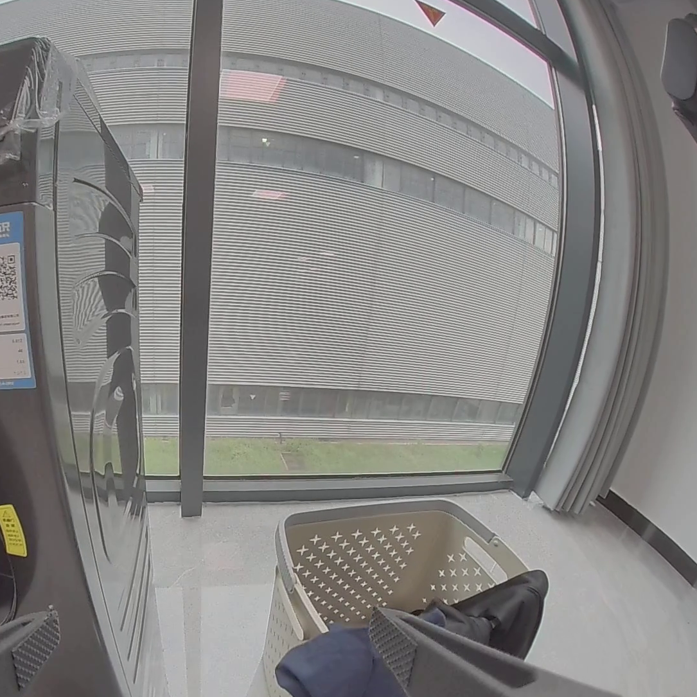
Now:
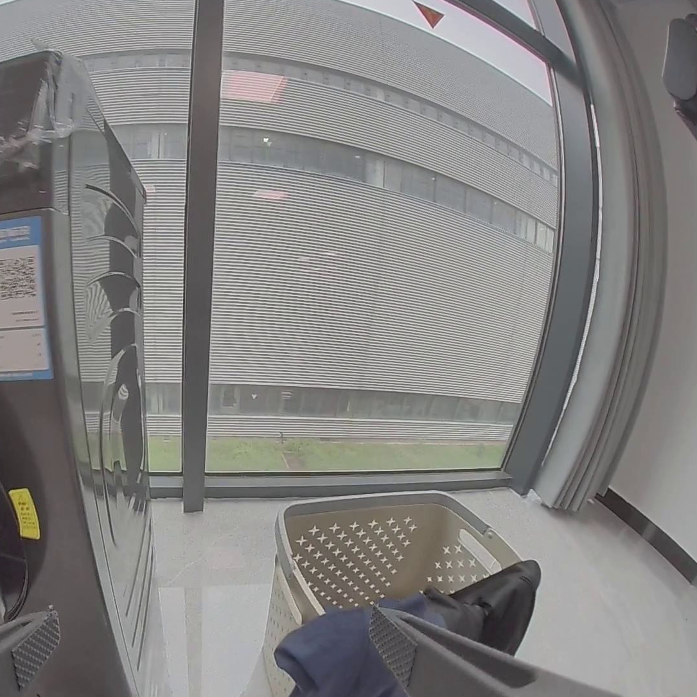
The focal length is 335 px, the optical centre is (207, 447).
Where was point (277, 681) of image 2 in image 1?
[277, 694]
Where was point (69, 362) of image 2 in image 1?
[55, 365]
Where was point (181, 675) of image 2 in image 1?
[179, 685]
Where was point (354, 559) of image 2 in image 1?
[357, 567]
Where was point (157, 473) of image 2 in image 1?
[154, 477]
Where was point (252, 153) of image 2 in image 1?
[251, 153]
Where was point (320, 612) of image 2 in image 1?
[323, 629]
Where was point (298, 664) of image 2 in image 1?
[299, 683]
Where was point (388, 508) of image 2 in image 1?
[391, 516]
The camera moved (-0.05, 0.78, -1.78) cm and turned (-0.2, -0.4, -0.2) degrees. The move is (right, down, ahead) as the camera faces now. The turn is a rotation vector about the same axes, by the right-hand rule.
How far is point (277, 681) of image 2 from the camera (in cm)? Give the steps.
Same point in image 1: (277, 694)
Lens distortion: too large to triangulate
Depth by eye ~ 51.0 cm
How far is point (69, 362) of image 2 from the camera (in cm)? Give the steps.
Same point in image 1: (55, 365)
Lens distortion: too large to triangulate
Depth by eye ~ 22.6 cm
